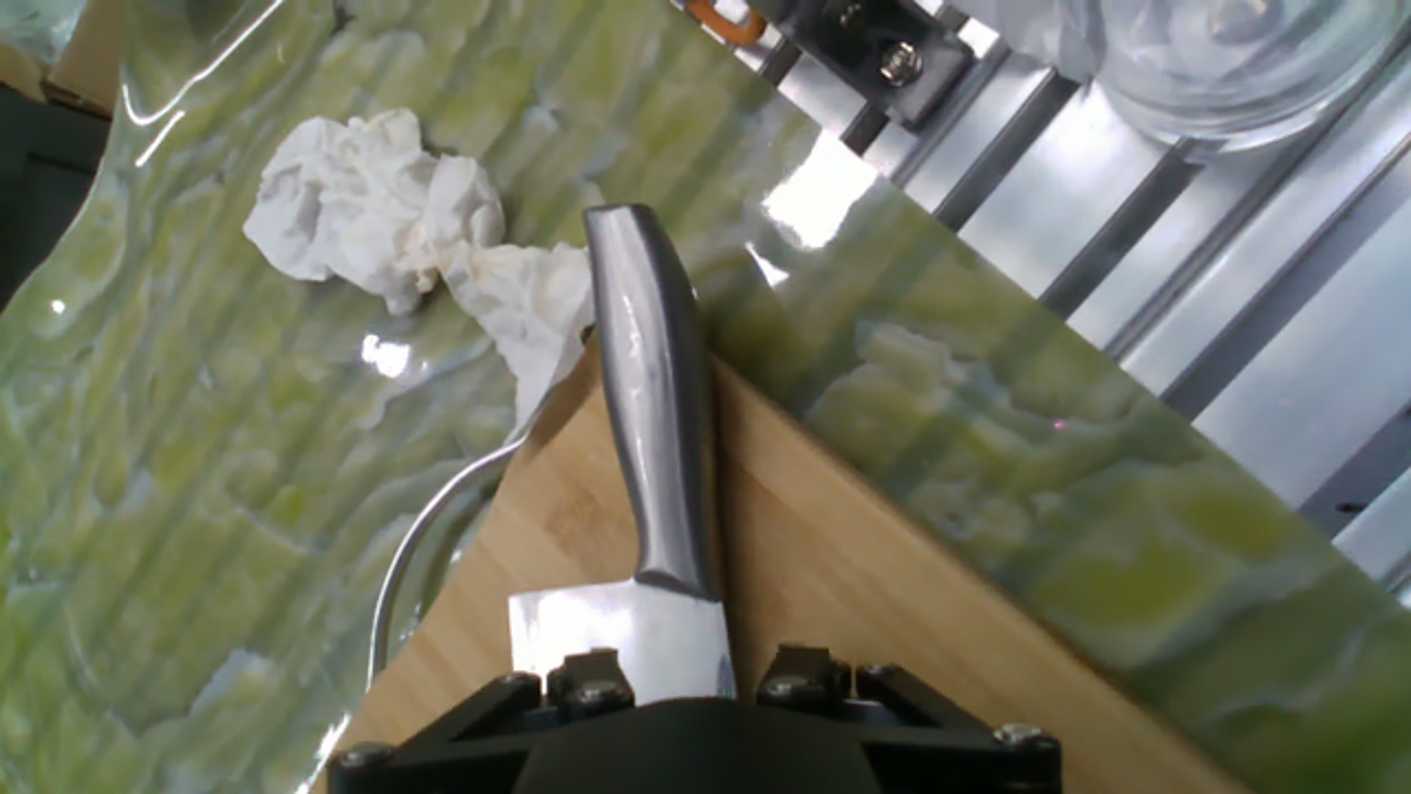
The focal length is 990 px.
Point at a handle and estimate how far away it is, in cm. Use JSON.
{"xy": [644, 301], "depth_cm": 28.9}
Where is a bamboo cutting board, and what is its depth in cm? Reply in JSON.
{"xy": [849, 585], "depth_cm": 26.7}
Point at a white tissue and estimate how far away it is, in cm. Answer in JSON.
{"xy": [369, 208], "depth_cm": 38.6}
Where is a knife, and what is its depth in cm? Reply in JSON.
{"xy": [649, 616], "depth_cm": 28.2}
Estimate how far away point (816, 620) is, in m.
0.270
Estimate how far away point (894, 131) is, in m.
0.296
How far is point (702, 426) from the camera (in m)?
0.283
